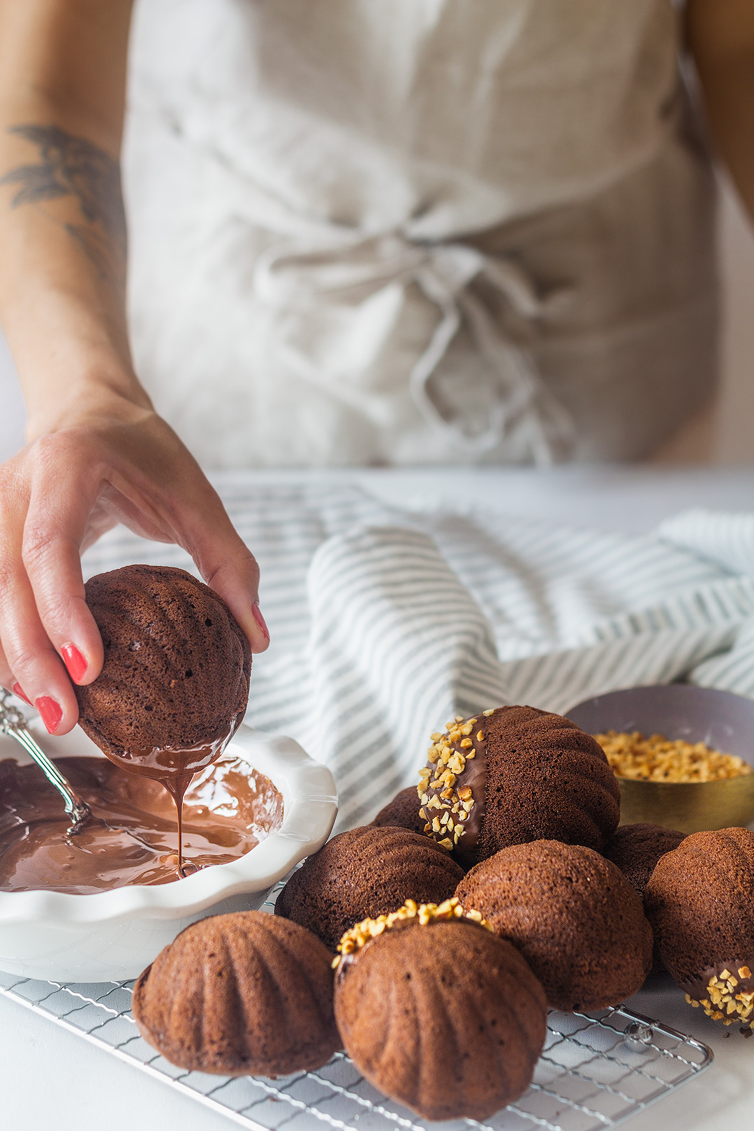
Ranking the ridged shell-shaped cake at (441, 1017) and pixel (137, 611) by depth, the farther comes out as pixel (137, 611).
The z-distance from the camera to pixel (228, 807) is 675 millimeters.
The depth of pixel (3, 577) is 607 millimeters.
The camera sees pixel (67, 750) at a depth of 690 millimeters.
